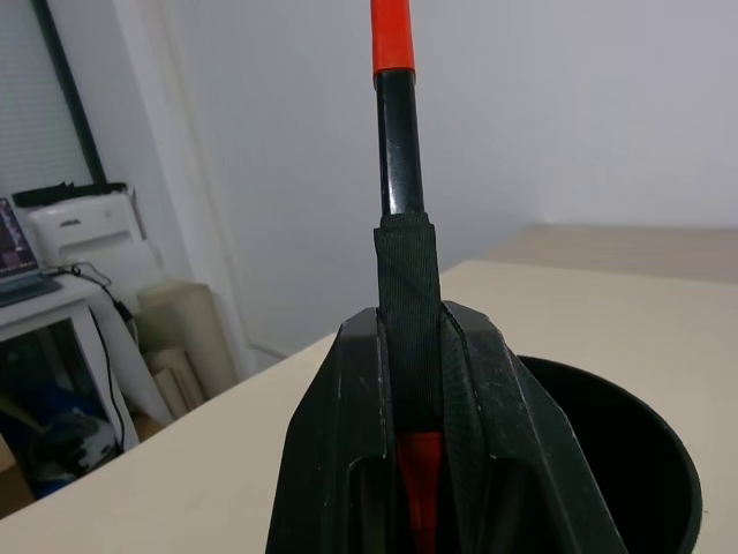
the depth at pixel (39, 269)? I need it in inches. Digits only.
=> 46.7
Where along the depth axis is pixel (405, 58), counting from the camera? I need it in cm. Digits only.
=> 10.4
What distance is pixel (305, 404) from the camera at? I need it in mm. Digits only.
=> 69
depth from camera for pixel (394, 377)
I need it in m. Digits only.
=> 0.086
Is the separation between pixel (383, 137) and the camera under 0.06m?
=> No.
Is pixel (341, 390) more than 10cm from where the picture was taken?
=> No.
